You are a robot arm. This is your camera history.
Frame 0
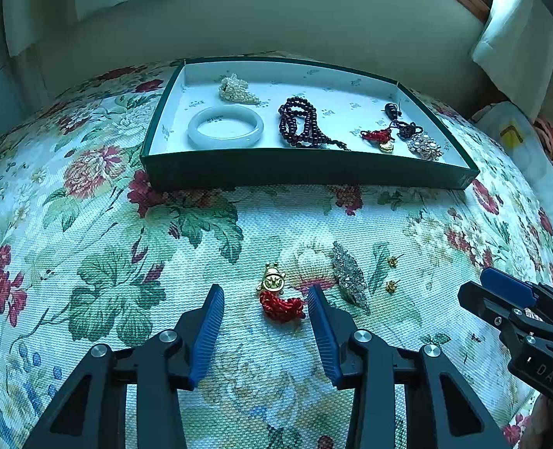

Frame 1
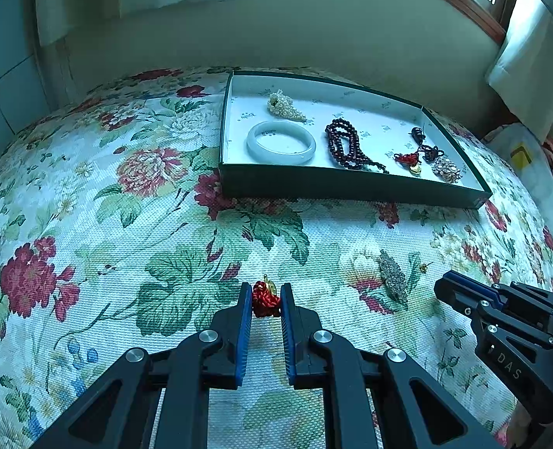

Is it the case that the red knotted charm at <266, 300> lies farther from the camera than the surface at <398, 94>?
Nope.
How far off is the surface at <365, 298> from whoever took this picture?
Around 6.1 inches.
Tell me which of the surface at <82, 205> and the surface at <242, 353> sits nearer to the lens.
the surface at <242, 353>
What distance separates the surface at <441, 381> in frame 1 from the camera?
It's 4.6 inches away.
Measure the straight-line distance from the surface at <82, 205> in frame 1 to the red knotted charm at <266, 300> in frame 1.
7.3 inches or so.
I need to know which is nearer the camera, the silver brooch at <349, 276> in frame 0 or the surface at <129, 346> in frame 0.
The surface at <129, 346> in frame 0 sits closer.
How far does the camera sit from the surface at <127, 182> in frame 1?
The depth is 7.2 inches.
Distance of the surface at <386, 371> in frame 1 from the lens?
Its depth is about 2.3 inches.
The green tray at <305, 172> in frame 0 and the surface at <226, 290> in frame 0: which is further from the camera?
The green tray at <305, 172> in frame 0, by depth.
